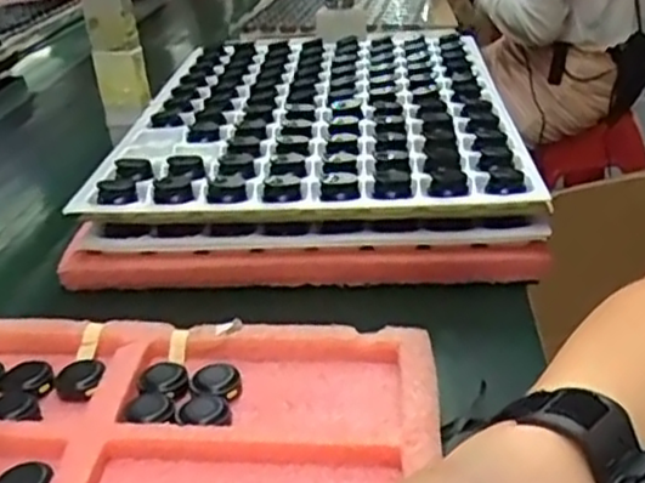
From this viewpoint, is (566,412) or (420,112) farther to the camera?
(420,112)

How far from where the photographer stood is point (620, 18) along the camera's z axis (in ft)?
4.822

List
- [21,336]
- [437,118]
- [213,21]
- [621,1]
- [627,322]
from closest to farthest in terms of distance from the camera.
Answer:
[627,322]
[21,336]
[437,118]
[621,1]
[213,21]

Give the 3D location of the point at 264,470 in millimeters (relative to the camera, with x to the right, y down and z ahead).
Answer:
(-31, 122, 427)

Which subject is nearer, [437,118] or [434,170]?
[434,170]

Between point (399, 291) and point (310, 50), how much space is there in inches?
17.97

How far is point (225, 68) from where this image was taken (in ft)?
3.029

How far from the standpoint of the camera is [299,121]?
0.736 meters

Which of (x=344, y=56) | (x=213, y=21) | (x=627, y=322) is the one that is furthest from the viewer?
(x=213, y=21)

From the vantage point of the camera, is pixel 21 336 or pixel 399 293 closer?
pixel 21 336

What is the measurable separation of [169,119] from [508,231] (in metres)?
0.357

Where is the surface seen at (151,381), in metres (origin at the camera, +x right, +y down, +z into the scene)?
(-0.104, 0.085, 0.485)

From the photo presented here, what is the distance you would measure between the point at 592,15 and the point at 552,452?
1.312 metres

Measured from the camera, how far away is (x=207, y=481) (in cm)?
42.4

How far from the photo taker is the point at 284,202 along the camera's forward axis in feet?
1.981

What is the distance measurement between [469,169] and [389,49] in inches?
14.19

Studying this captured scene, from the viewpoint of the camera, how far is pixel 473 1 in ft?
5.042

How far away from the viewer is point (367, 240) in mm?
603

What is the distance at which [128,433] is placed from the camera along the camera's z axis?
0.440m

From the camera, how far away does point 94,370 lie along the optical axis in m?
0.493

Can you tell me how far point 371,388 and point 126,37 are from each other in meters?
0.502

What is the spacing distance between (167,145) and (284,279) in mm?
196

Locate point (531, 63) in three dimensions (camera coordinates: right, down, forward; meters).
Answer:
(0.410, -0.350, 1.569)
